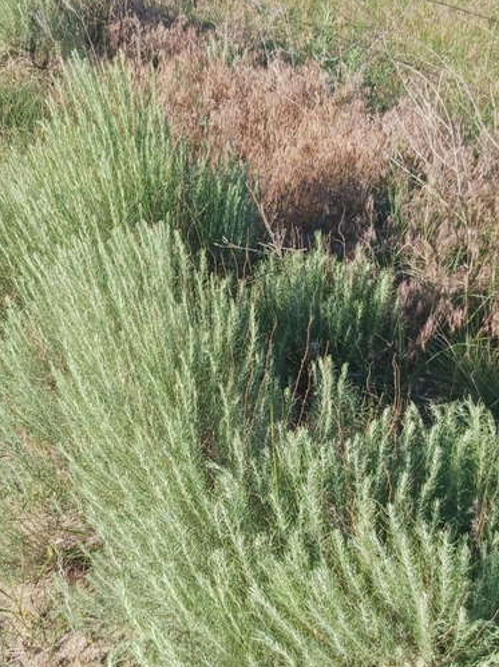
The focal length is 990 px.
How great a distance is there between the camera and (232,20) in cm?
691

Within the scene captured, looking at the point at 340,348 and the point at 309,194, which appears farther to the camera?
the point at 309,194

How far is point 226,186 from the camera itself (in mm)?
4142

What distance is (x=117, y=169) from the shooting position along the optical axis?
12.8 feet

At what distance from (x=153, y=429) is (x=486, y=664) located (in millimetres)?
1179

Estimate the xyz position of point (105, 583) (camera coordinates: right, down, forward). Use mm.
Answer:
(-412, 709, 2740)

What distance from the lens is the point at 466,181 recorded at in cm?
468

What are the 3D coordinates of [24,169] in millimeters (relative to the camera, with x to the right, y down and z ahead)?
(-901, -647, 4058)

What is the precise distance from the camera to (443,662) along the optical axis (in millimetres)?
2110

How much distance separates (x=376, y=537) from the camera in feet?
7.18

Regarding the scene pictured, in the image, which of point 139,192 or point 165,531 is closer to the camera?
point 165,531

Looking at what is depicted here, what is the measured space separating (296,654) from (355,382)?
1.69 m

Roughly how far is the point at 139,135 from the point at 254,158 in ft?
2.84

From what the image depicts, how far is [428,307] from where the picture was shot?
418 centimetres

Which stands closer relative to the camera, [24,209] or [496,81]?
[24,209]

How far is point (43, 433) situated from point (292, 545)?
124 centimetres

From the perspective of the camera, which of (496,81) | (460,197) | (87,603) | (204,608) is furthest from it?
(496,81)

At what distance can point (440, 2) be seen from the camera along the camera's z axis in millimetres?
7521

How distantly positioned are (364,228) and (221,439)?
87.5 inches

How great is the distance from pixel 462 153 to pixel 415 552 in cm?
290

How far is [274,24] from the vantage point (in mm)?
7113

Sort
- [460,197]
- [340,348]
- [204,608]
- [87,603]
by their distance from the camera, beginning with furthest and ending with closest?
[460,197], [340,348], [87,603], [204,608]

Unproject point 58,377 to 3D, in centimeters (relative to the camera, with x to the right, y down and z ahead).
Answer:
(-58, 13, 301)
